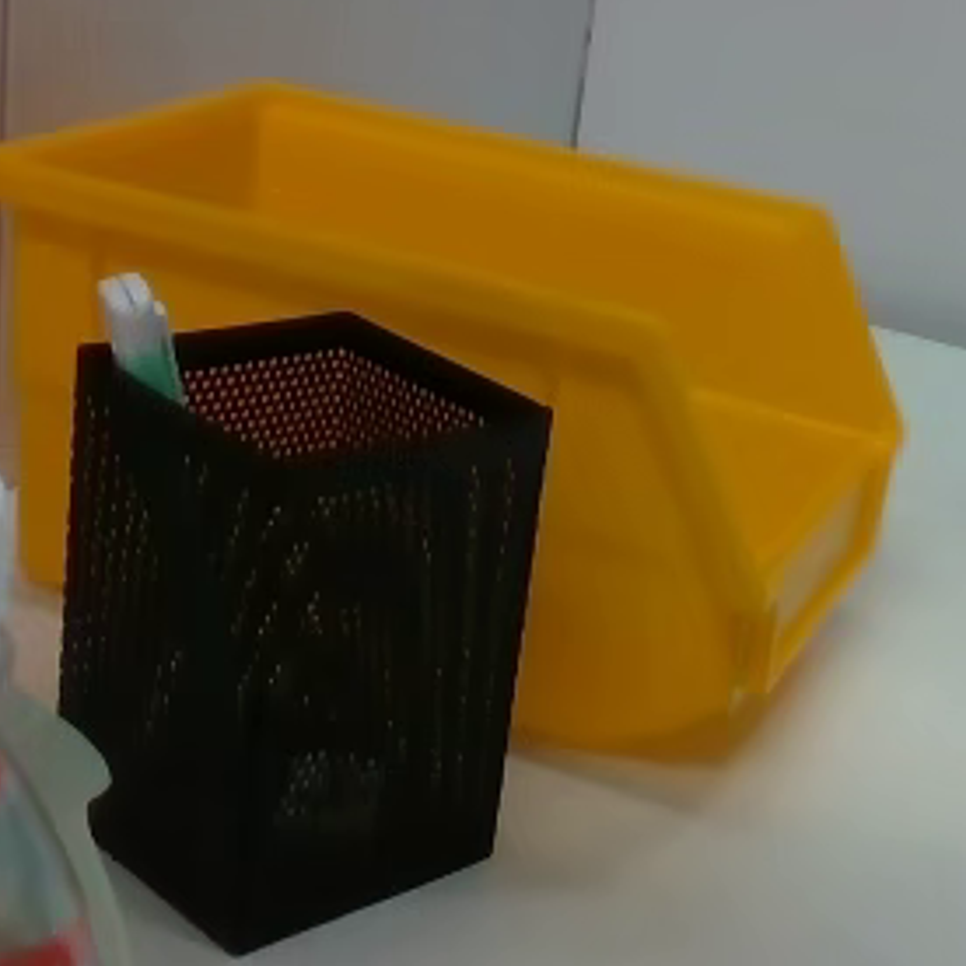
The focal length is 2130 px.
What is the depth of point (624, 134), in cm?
96.9
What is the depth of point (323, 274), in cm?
50.3
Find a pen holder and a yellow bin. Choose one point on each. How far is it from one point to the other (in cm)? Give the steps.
Pen holder: pixel (295, 540), depth ~ 40.5 cm
Yellow bin: pixel (659, 547), depth ~ 50.0 cm
Difference in the image plane ~ 7.0 cm
Depth difference = 50.0 - 40.5 = 9.5 cm
Total distance = sqrt(difference in the image plane**2 + depth difference**2) = sqrt(7.0**2 + 9.5**2) = 11.8 cm
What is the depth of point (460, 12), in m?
0.835
